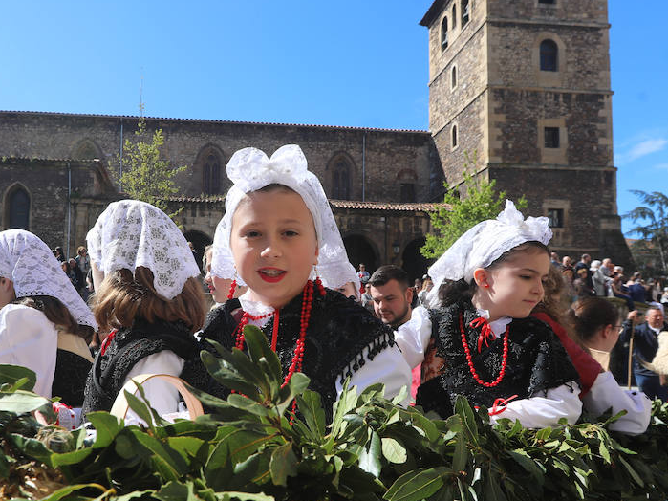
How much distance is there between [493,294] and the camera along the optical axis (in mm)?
2845

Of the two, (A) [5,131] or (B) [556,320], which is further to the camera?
(A) [5,131]

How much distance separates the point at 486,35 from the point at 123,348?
33.9 meters

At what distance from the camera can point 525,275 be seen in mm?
2780

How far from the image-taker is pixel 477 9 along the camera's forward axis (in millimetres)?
34581

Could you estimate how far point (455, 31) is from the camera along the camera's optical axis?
37.5 meters

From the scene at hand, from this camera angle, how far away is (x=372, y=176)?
37.4 m

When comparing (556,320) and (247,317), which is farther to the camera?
(556,320)

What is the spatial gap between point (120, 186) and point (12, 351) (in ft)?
97.4

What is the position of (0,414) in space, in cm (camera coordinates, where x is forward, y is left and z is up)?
(107, 59, -29)

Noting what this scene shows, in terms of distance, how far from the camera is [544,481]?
157 centimetres

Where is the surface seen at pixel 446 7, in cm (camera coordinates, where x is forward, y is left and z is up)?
(3874, -598, 1328)

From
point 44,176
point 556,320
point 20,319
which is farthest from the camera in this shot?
point 44,176

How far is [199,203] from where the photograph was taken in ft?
86.2

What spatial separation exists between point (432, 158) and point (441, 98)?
3.41m

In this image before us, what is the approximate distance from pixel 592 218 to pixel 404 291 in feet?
98.7

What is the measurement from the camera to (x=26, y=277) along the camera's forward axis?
2967 millimetres

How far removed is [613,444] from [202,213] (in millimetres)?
25066

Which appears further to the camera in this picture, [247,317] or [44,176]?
[44,176]

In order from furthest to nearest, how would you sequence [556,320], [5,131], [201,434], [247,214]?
[5,131]
[556,320]
[247,214]
[201,434]

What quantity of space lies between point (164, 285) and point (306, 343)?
53cm

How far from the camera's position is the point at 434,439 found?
1.20 meters

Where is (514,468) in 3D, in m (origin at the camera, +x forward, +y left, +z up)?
(1.58, -0.42, -0.52)
